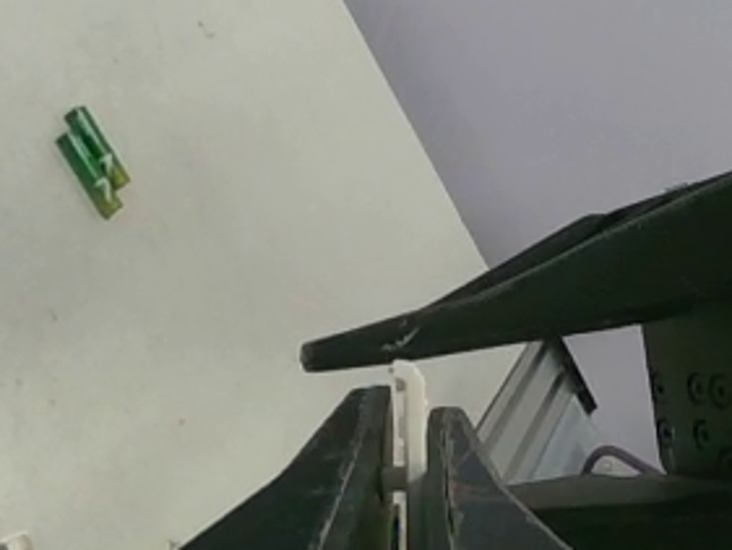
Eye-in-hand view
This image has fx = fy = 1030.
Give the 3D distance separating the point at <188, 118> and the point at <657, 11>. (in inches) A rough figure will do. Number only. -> 14
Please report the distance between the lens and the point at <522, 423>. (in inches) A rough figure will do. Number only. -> 30
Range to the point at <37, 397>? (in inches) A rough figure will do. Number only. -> 17
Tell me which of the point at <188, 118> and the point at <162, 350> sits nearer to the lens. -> point at <162, 350>
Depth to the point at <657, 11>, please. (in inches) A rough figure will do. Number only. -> 28
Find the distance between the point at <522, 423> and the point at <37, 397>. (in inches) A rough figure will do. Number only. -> 17
